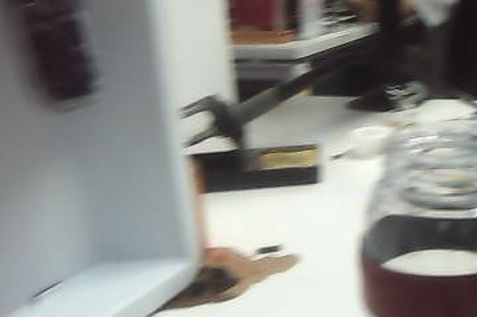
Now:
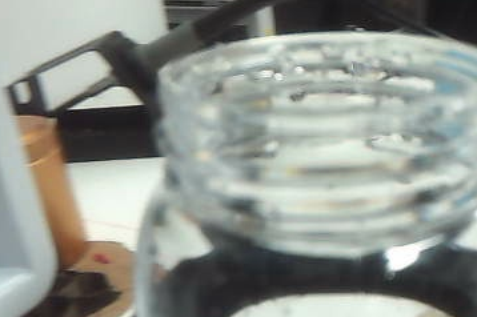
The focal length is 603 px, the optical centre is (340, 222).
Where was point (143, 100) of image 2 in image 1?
[235, 147]
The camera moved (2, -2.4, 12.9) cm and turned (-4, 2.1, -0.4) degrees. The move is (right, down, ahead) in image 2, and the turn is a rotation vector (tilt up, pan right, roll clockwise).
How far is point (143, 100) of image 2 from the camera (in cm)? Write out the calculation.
In image 1: (235, 147)
Lens distortion: small
Without the rotation = (235, 147) rotated by (4, -2.1, 0.4) degrees = (211, 102)
Shift in x = 211 − 143 = 68 px
Pixels from centre = 211 − 340 = -129 px
Depth = (focal length × move right − pixels from centre × move ahead) / shift = (603 × 2 − (-129) × 12.9) / 68 = (1206 − (-1664.1)) / 68 = 2870.1 / 68 = 42.2 cm
